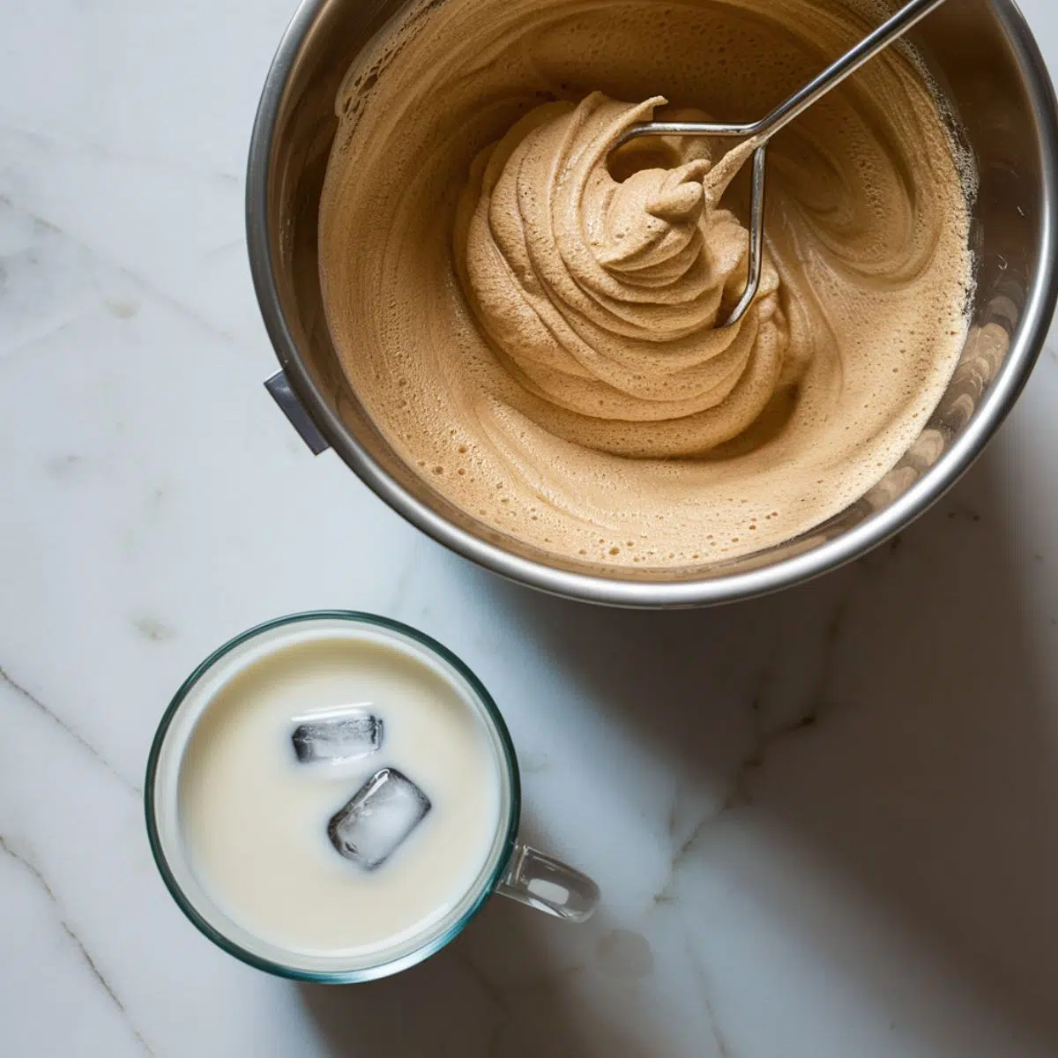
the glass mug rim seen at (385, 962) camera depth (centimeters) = 40.3
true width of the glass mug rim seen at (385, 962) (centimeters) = 9.0
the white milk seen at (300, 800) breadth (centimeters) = 7.9
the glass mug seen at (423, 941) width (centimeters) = 11.4
